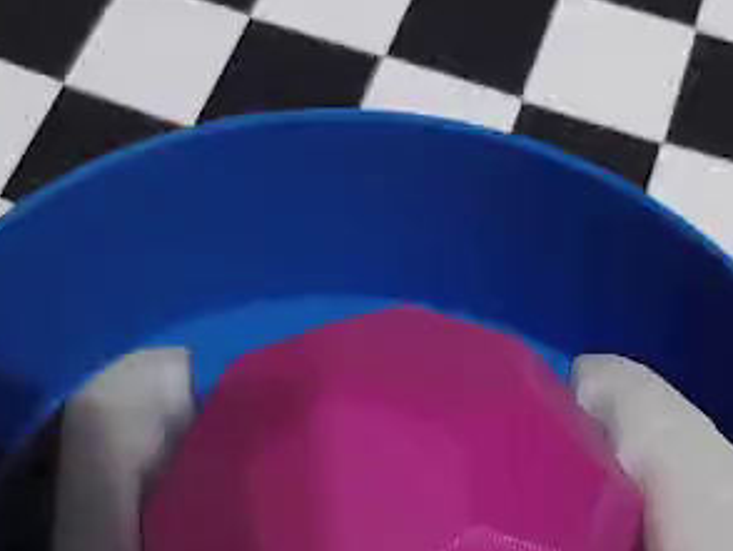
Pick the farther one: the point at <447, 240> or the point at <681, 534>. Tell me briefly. It would be the point at <447, 240>.
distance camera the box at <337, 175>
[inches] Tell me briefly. Estimated at 5.8 inches.
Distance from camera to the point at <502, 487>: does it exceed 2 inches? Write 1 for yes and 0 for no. 1
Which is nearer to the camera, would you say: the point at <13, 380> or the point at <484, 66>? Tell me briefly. The point at <13, 380> is closer.
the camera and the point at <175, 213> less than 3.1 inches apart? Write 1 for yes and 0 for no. 0
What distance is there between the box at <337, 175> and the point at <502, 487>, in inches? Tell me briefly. Best guess: 2.6 inches.
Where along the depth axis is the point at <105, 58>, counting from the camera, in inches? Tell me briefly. I'd say 7.5 inches.
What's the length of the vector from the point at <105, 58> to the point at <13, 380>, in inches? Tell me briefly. 2.2 inches or so.
